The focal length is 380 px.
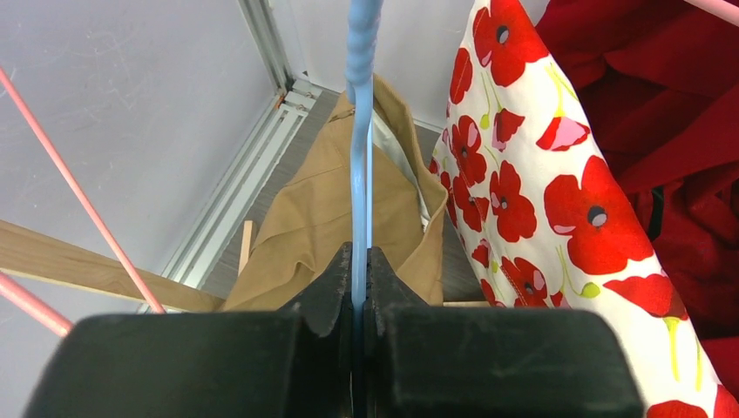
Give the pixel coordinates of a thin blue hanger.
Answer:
(359, 131)

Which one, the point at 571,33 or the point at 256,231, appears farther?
the point at 256,231

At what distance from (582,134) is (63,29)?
430 millimetres

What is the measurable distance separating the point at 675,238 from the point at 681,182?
4.3cm

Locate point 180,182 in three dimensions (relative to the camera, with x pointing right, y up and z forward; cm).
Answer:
(-28.1, 4.3, 55.8)

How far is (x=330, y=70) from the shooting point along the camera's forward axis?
63.1cm

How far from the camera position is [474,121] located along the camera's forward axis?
0.29 meters

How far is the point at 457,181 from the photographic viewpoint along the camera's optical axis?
0.36 meters

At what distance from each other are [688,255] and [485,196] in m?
0.14

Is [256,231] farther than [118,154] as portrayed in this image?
Yes

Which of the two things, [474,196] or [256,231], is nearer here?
[474,196]

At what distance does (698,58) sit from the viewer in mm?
238

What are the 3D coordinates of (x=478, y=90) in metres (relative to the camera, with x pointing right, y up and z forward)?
(0.080, 0.089, 0.275)

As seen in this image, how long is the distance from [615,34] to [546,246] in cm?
18.3

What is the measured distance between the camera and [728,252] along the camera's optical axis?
25.2 centimetres

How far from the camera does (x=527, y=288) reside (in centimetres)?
27.8

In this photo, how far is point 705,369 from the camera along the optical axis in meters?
0.18

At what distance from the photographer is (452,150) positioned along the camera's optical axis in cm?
35.5
